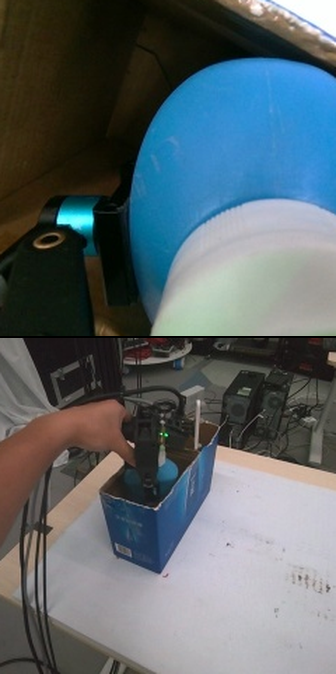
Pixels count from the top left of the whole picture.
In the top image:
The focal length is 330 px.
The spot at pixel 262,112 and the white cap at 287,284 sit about two inches from each other.
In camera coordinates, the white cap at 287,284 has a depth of two inches.
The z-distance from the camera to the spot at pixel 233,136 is three inches.
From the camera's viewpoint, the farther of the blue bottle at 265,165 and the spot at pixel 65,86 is the spot at pixel 65,86.
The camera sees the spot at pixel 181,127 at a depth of four inches.
